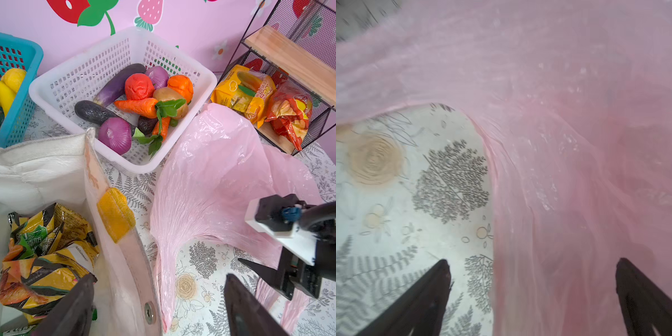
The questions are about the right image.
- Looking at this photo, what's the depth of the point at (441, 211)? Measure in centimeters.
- 16.2 centimeters from the camera.
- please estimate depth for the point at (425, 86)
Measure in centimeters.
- The camera is 16.3 centimeters from the point at (425, 86).
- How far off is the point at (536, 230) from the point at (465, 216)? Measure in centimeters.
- Straight line: 6.1 centimeters.
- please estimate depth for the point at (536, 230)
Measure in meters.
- 0.165 meters from the camera.
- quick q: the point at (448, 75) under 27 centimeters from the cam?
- Yes
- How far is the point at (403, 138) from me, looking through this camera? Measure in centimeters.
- Estimated at 16.2 centimeters.
